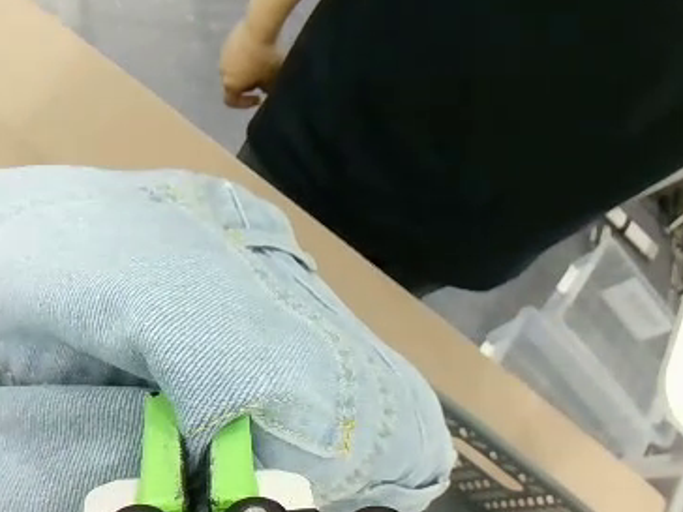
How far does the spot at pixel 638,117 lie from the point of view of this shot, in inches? 17.8 in.
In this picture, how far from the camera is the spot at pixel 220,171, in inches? 24.0 in.
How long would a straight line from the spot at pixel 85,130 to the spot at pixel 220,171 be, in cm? 12.9 cm.
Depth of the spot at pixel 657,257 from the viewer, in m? 2.078 m.
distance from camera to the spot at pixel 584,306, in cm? 182.2 cm.
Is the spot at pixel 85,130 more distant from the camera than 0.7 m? No.
